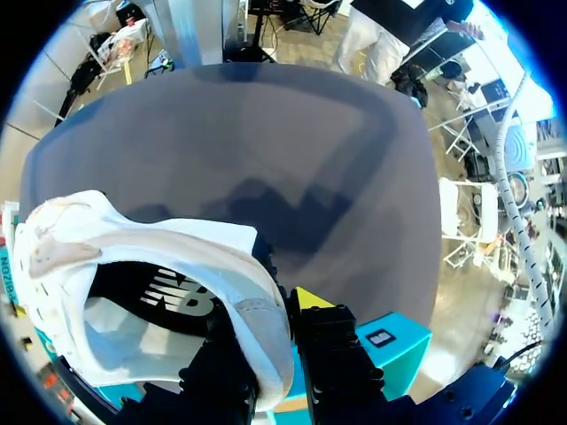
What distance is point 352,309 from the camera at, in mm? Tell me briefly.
The estimated depth of point 352,309 from the camera is 361mm.
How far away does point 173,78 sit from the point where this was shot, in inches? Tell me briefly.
Point 173,78 lies at roughly 11in from the camera.
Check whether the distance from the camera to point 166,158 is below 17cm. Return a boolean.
false
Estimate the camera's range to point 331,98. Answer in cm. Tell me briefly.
In this image, the depth of point 331,98 is roughly 36cm.
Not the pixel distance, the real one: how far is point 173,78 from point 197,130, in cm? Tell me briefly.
distance from point 173,78 to point 197,130 is roughly 18cm
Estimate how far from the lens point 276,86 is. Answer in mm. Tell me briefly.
Point 276,86 lies at roughly 336mm from the camera.
